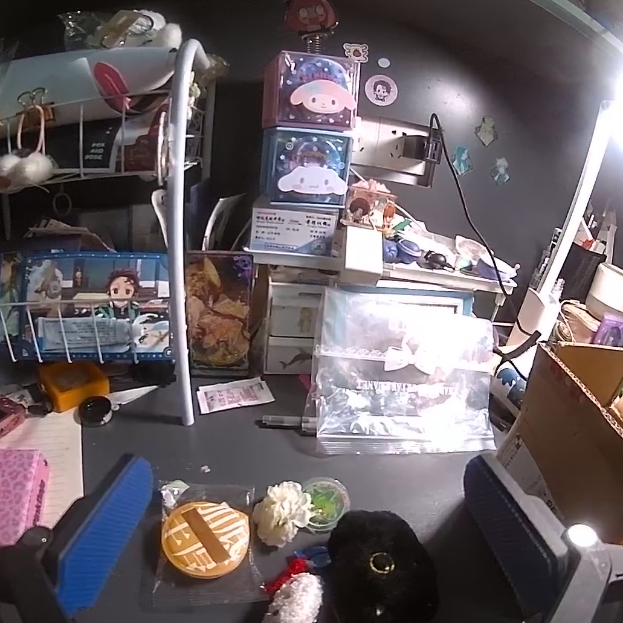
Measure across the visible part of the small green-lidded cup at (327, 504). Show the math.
Actual span ≈ 3.2 cm
Edge pixels: (311, 505), (350, 504)
Apparent span = sqrt((350 - 311)^2 + (505 - 504)^2) = 39 px
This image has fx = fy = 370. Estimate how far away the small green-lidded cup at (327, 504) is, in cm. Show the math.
Depth = focal length * actual span / apparent span = 370 * 3.2 / 39 = 30.4 cm
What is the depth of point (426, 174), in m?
0.532
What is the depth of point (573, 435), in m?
0.200
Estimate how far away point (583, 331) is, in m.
0.532
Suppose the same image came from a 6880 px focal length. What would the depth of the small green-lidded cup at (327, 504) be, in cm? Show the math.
Depth = focal length * actual span / apparent span = 6880 * 3.2 / 39 = 564.5 cm
